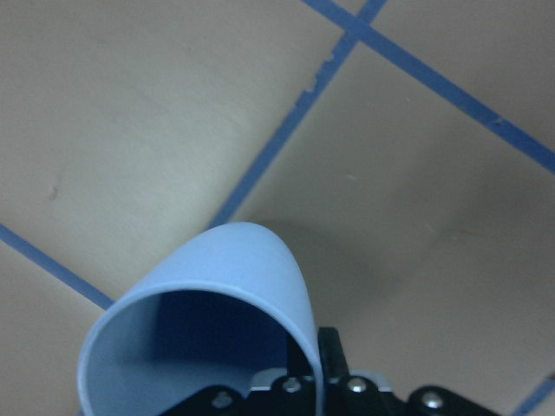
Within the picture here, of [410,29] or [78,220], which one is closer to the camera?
[410,29]

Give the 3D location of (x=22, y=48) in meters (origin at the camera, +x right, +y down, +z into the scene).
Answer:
(-0.156, -0.098, 0.243)

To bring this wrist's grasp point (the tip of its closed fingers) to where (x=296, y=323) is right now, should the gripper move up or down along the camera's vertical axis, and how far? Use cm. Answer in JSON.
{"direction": "up", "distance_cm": 2.2}

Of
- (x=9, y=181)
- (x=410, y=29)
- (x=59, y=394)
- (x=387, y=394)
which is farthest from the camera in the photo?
(x=59, y=394)

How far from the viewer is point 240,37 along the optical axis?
239 millimetres

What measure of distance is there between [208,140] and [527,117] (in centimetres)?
19.5

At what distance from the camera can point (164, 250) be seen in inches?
10.35

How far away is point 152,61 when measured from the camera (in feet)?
0.795

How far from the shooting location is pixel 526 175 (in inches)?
9.80

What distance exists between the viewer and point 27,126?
9.87 inches

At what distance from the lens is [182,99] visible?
0.806ft

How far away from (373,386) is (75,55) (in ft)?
0.803

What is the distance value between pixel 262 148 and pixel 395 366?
17.2 centimetres

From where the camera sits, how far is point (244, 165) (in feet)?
0.827

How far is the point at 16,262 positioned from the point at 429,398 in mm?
269

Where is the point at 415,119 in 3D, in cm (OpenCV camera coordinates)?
(8.3, -5.5, 24.5)

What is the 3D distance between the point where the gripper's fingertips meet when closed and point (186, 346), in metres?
0.060

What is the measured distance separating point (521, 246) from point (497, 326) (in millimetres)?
56

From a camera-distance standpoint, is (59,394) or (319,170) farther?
(59,394)

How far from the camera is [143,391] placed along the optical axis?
0.490 feet

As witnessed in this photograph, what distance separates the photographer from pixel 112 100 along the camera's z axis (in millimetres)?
247

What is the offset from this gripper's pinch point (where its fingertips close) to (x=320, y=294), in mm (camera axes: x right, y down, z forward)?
(14, -1, 106)

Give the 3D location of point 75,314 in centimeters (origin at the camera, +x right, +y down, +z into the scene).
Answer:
(-13.9, 7.1, 27.3)

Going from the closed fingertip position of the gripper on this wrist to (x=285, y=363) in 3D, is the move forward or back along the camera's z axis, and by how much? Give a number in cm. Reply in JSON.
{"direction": "forward", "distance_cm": 2.4}

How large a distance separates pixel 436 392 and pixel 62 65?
0.854ft

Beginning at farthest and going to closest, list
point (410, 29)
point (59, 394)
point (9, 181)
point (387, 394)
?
point (59, 394)
point (9, 181)
point (410, 29)
point (387, 394)
